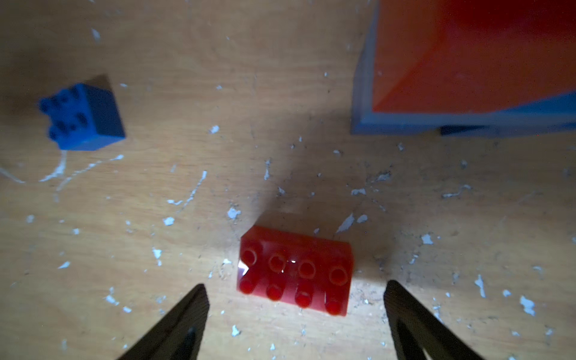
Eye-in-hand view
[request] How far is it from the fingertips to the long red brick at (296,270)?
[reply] 15 mm
